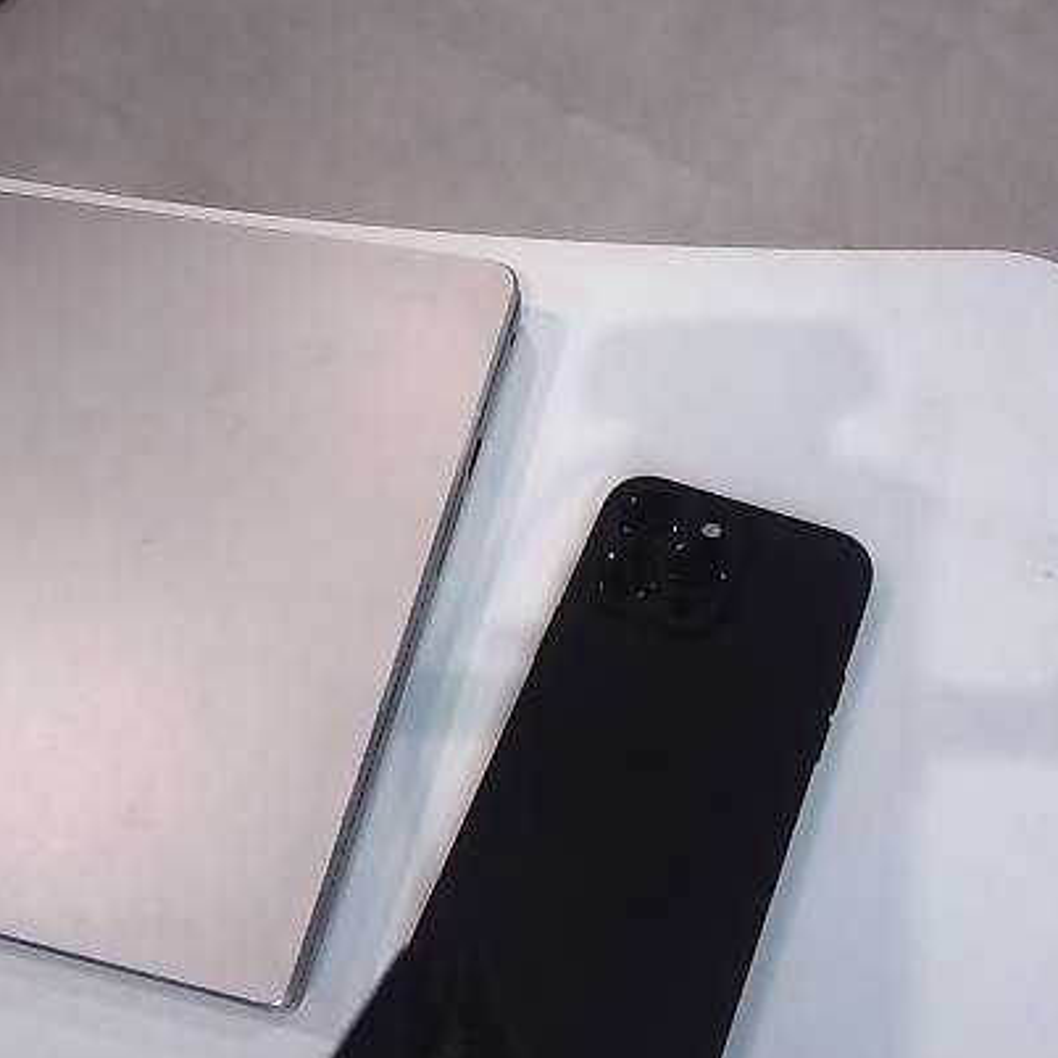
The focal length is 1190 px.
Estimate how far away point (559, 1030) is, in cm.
28.9
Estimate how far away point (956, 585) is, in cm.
34.0
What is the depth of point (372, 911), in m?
0.313
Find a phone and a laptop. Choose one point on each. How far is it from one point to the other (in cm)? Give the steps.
Phone: at (604, 893), depth ~ 30.1 cm
Laptop: at (82, 488), depth ~ 35.8 cm
Gap across the image ~ 18.6 cm
Depth gap = 35.8 - 30.1 = 5.7 cm
Straight-line distance = sqrt(gap across the image**2 + depth gap**2) = sqrt(18.6**2 + 5.7**2) = 19.5 cm
